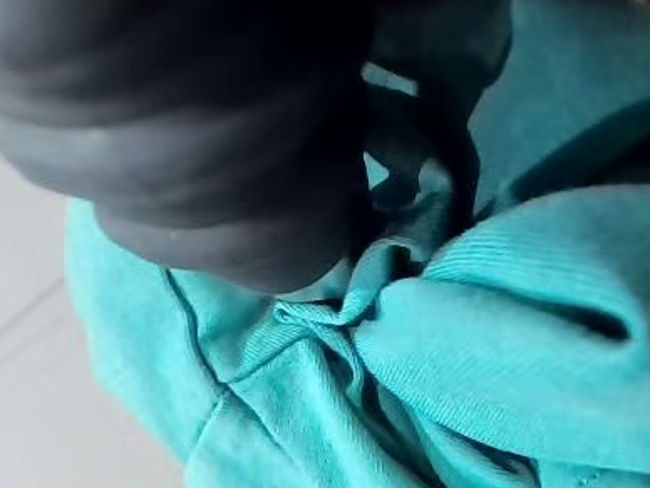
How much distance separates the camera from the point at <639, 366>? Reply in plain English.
The point at <639, 366> has a depth from the camera of 2.6 inches.

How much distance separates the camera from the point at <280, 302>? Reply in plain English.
The point at <280, 302> has a depth from the camera of 4.0 inches.

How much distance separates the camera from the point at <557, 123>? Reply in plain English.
The point at <557, 123> has a depth from the camera of 3.1 inches.

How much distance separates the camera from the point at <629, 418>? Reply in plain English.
The point at <629, 418> has a depth from the camera of 2.7 inches.

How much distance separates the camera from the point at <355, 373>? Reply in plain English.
The point at <355, 373> has a depth from the camera of 3.8 inches.

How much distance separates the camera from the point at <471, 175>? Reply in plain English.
The point at <471, 175> has a depth from the camera of 3.3 inches.

